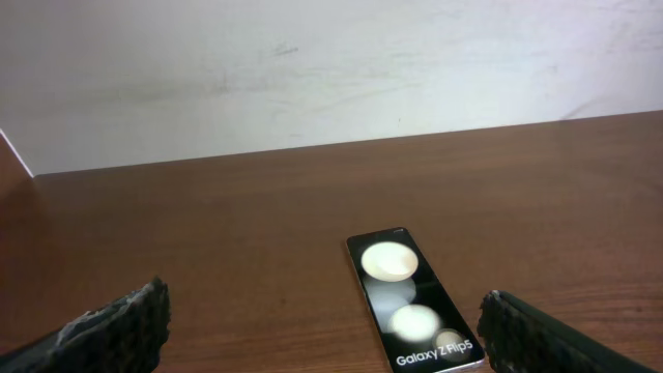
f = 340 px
* **the phone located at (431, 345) L/R of the gripper:** Right
* **the phone along-axis offset from the fingertips:** 0.11 m
* **gripper-frame up/down to the phone:** Down by 0.15 m
